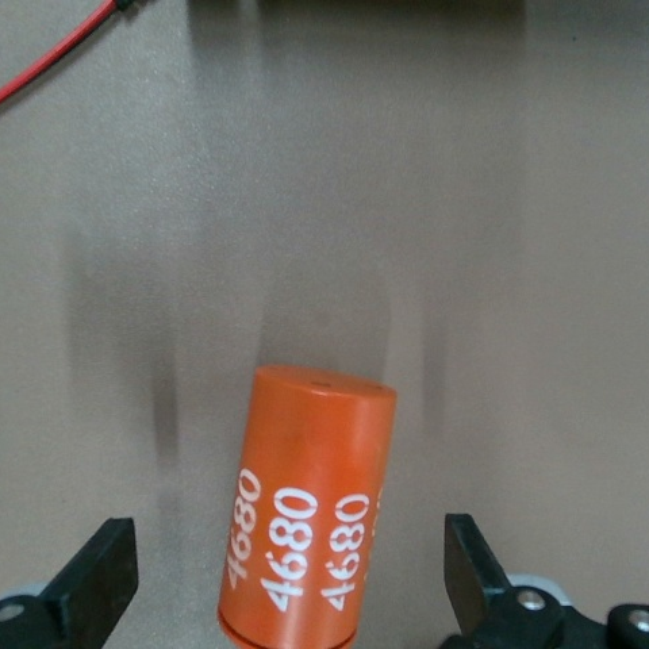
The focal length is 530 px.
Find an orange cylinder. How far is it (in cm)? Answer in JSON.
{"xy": [311, 473], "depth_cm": 14.6}
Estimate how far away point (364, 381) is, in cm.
17.9
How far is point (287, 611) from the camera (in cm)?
14.8
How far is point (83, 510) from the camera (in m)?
0.178
